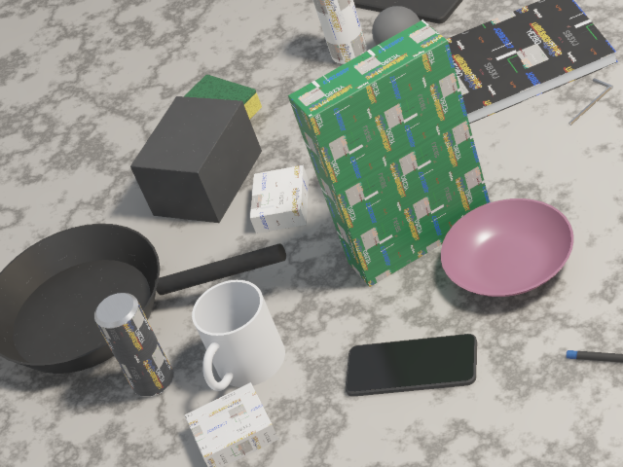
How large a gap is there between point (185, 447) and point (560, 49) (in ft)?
2.44

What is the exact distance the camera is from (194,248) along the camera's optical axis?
1.99m

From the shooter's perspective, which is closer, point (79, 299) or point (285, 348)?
point (285, 348)

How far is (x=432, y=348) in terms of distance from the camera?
174.3cm

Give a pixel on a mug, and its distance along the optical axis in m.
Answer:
(243, 345), 1.743 m

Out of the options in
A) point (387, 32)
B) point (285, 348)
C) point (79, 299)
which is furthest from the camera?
point (387, 32)

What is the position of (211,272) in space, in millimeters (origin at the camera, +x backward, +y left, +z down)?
(-1864, 121, 48)

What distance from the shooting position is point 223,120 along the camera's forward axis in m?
2.01

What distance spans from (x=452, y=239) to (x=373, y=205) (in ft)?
0.38

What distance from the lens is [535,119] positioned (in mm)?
1986

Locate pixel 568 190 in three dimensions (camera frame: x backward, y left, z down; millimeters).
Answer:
(-1877, -316, -53)

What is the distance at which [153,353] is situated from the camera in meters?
1.78

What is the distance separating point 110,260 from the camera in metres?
2.01

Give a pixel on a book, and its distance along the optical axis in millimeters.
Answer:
(526,55), 2053 millimeters

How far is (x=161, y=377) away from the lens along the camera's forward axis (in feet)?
5.91

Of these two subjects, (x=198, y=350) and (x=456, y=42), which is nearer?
(x=198, y=350)

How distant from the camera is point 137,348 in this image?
69.27 inches

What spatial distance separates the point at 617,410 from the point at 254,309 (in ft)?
1.46

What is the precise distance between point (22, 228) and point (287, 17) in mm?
517
